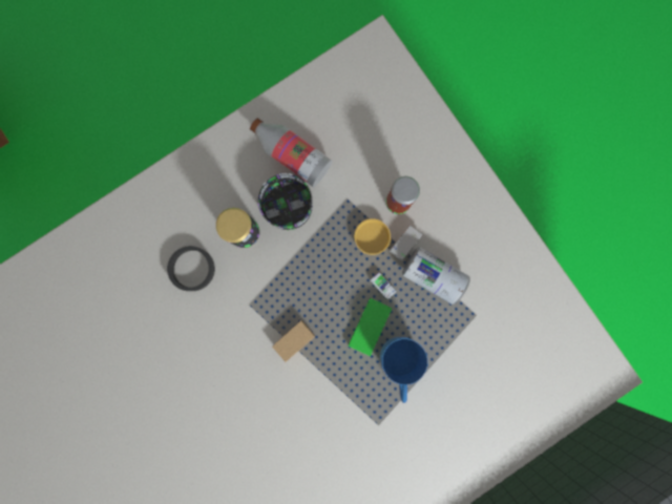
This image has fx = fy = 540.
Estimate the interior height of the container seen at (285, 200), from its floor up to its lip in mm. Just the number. 63
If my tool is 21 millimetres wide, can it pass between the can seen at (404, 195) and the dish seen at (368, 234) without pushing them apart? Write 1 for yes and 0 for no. 1
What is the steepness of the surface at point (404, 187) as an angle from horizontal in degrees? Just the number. 0
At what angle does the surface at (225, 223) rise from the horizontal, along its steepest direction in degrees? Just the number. 0
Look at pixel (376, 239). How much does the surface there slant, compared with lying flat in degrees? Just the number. 0
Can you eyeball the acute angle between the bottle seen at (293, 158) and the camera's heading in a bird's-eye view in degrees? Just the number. 49
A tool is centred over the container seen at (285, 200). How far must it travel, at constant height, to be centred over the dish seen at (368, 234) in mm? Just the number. 186
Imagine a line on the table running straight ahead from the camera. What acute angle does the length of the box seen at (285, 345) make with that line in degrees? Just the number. 53
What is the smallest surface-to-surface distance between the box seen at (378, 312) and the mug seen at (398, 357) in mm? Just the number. 15
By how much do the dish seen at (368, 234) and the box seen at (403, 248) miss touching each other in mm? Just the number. 8
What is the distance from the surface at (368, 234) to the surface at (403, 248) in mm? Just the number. 81
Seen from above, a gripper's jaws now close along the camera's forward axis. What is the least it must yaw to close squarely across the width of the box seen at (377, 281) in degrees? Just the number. 48
